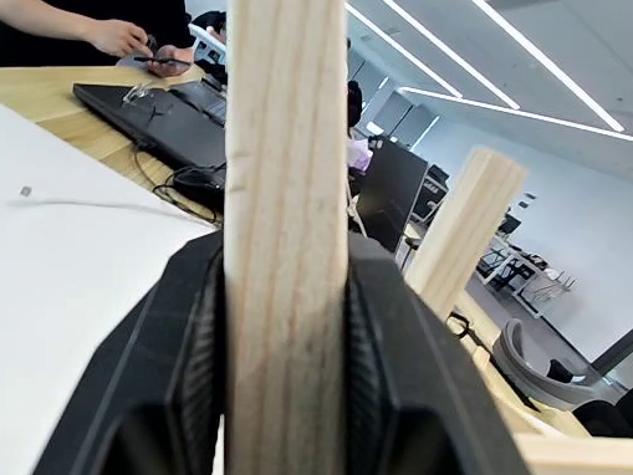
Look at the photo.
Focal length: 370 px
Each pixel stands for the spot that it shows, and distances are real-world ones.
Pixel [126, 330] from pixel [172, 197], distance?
17.3 inches
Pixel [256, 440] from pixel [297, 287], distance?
1.1 inches
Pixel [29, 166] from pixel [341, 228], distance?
14.8 inches
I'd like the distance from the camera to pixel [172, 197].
18.3 inches
